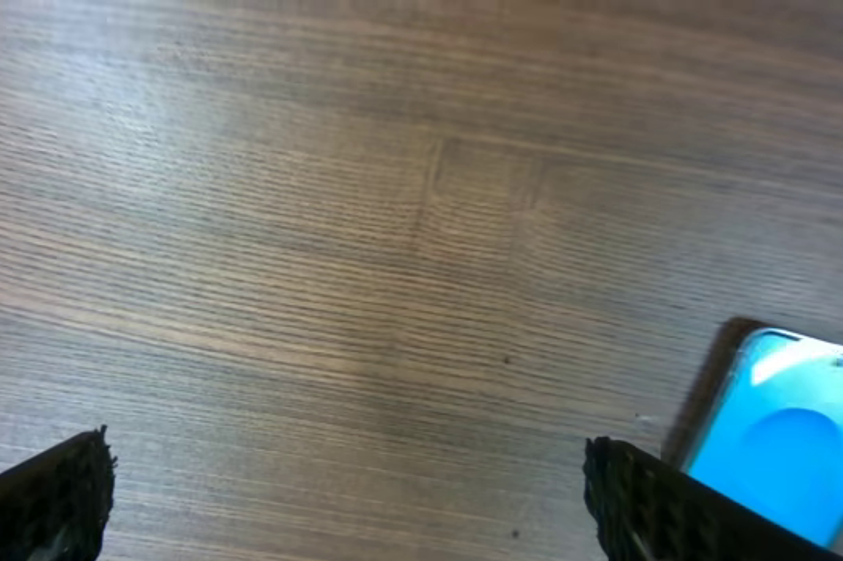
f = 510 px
In order to align with the phone, should the arm translate left or right?
Answer:
Right.
